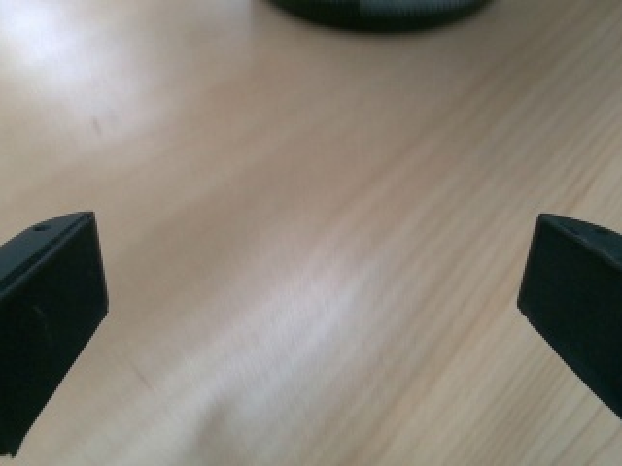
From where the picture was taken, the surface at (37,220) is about 179 millimeters away.
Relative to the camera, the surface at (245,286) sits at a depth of 166 millimeters.
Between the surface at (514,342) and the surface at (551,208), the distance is 68 millimeters.
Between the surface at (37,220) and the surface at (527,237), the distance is 212 millimeters.
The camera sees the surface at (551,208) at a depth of 191 millimeters.
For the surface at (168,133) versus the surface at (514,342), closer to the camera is the surface at (514,342).
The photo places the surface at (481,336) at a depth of 159 millimeters.
